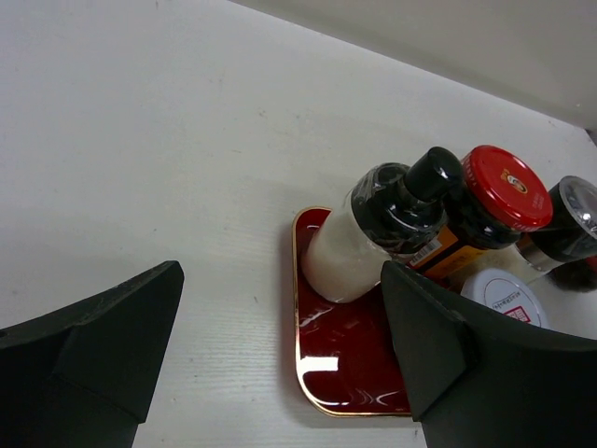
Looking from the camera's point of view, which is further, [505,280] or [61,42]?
[61,42]

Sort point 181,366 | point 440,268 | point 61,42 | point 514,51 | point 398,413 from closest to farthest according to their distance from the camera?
point 181,366 → point 398,413 → point 440,268 → point 61,42 → point 514,51

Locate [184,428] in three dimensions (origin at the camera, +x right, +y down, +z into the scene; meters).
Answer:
(-0.065, 0.121, 0.218)

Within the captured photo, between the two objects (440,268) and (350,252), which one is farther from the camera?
(440,268)

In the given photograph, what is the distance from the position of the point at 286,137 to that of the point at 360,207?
184 mm

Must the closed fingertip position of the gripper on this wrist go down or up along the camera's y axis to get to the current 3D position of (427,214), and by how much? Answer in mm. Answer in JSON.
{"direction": "up", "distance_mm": 26}

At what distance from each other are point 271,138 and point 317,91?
0.116 metres

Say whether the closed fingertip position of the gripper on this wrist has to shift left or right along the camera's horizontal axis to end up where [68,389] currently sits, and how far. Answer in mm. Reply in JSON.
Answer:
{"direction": "left", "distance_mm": 43}

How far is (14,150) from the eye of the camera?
0.270 meters

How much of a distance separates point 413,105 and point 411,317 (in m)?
0.475

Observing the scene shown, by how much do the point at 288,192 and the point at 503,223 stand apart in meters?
0.184

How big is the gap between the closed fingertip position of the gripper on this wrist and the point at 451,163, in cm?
11.9

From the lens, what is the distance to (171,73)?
37.2cm

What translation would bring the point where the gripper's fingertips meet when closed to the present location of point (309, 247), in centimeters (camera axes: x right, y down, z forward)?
(1.9, -0.1, 14.9)

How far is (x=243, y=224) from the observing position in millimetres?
309

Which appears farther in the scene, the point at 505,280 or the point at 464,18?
the point at 464,18

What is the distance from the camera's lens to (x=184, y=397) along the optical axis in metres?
0.227

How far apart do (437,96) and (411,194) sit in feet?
1.390

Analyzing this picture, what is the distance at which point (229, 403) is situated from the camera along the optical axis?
234 millimetres

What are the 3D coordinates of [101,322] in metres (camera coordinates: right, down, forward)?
(-0.047, 0.023, 0.089)

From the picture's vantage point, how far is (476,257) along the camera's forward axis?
0.842 ft

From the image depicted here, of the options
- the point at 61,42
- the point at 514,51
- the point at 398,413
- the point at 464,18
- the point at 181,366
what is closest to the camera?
the point at 181,366

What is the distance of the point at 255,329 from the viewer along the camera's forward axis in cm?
26.5

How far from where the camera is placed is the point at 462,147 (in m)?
0.504

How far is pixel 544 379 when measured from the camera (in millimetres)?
52

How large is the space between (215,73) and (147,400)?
36.2 cm

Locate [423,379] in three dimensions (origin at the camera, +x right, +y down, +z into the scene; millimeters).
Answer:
(37, 42, 102)
